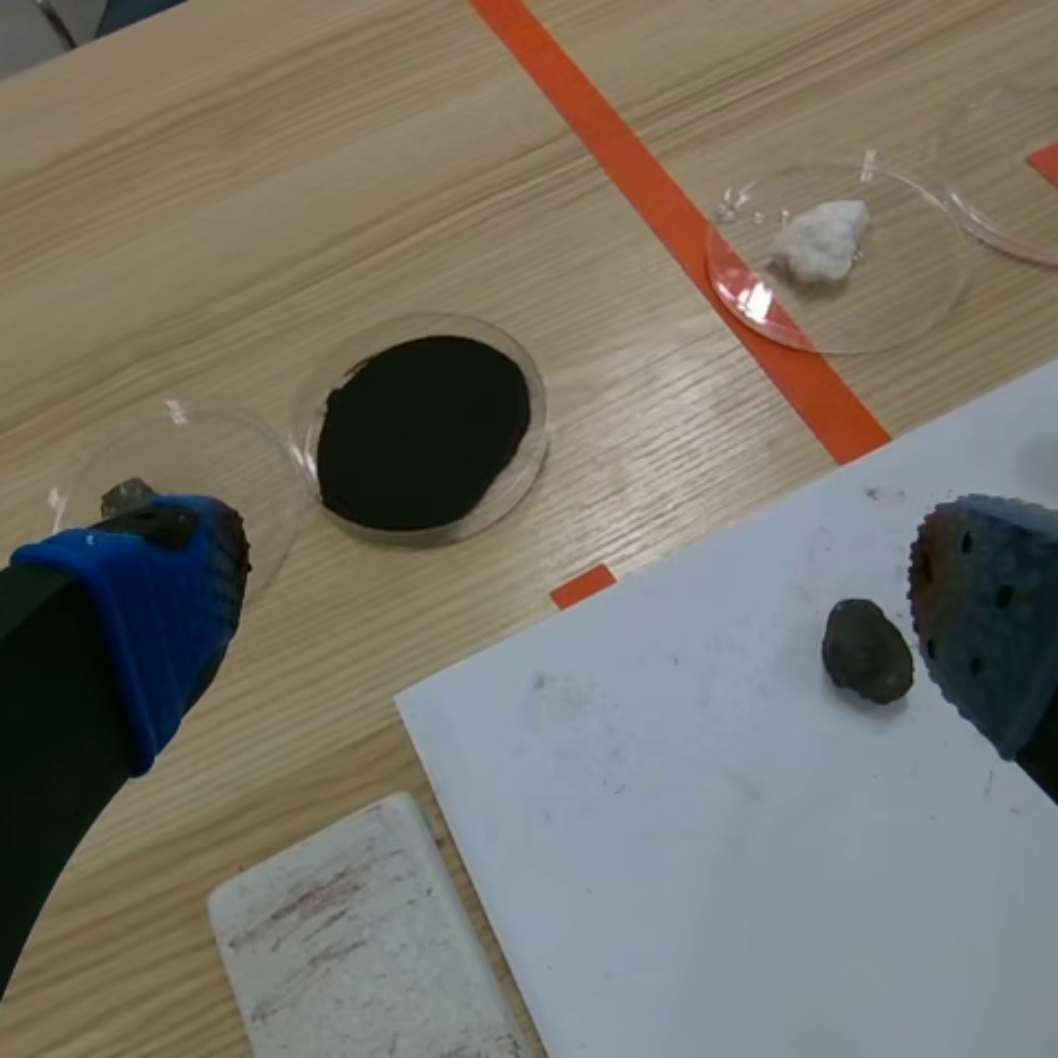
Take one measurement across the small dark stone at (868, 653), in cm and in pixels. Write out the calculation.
Physical span: about 2.6 cm
Edges: (868, 602), (868, 699)
Apparent span = 699 - 602 = 97 px
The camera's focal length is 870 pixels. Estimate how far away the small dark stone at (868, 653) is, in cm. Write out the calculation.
Distance = focal length * physical span / apparent span = 870 * 2.6 / 97 = 23.3 cm
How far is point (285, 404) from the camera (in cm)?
31.5
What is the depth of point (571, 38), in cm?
38.5
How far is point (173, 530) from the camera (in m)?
0.10
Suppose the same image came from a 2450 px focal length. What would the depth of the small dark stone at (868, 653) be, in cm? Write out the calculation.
Distance = focal length * physical span / apparent span = 2450 * 2.6 / 97 = 65.7 cm
